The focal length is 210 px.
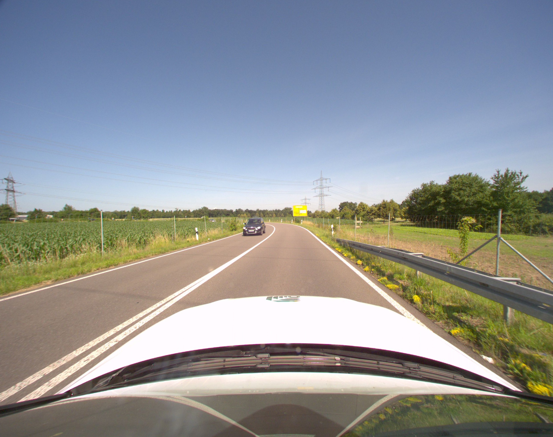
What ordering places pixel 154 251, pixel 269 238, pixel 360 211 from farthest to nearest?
pixel 360 211, pixel 269 238, pixel 154 251

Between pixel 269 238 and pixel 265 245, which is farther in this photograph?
pixel 269 238

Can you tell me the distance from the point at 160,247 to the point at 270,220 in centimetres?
5960

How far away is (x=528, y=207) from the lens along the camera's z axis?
26768mm

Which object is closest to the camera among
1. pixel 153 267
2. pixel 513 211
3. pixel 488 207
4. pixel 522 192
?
pixel 153 267

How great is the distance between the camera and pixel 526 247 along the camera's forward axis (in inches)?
645

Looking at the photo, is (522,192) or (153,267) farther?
(522,192)

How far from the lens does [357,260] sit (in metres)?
7.03

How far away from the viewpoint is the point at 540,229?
24097mm

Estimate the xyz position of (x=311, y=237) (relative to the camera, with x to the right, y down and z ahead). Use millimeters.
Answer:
(2259, 1484, 15123)

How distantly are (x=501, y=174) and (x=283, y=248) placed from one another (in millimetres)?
36036

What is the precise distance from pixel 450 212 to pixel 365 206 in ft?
151

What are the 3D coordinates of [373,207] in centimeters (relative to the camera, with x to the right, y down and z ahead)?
(3163, -341, 7057)

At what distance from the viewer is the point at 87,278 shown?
219 inches

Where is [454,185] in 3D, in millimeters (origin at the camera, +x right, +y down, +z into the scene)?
(27641, -5009, 32860)

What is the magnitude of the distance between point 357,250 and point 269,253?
3.60 metres

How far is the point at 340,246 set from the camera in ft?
32.6

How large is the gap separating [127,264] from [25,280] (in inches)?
99.4

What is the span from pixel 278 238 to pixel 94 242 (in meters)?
11.2

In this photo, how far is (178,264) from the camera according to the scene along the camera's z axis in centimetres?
720

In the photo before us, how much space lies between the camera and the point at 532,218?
83.4ft

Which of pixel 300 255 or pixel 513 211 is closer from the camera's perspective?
pixel 300 255

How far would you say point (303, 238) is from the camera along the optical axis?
1527cm
